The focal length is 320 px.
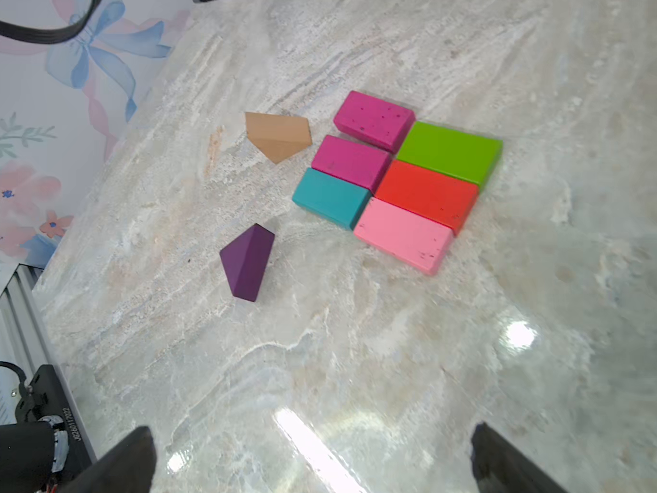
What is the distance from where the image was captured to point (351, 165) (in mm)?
252

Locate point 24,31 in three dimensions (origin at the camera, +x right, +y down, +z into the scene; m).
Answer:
(-0.385, -0.254, 0.403)

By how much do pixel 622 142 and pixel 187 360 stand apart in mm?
347

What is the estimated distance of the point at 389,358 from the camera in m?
0.212

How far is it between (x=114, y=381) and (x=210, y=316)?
0.140m

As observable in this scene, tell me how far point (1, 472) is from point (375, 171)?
40.5 centimetres

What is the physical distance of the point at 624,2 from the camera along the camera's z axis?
213mm

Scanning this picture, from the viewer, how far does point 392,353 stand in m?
0.212

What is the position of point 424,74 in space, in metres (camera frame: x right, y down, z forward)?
(0.076, -0.127, 0.264)

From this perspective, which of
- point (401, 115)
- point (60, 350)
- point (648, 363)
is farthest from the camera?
point (60, 350)

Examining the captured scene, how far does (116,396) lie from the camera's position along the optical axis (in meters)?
0.315

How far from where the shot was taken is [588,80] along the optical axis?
0.686 ft

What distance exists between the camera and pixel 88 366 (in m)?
0.348

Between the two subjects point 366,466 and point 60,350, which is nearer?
point 366,466

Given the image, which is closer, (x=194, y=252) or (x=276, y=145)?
(x=276, y=145)

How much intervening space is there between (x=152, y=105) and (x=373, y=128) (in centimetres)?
35.4

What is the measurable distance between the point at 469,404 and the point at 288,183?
0.212 m

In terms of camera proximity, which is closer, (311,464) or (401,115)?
(311,464)

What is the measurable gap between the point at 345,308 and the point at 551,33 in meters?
0.224

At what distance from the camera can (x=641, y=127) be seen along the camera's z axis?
19.0cm

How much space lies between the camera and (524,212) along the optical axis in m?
0.203

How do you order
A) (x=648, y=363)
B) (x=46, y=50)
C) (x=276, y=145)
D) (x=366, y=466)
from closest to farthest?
(x=648, y=363) < (x=366, y=466) < (x=276, y=145) < (x=46, y=50)

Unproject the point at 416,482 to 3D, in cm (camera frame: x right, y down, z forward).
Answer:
(5.1, 12.9, 18.5)
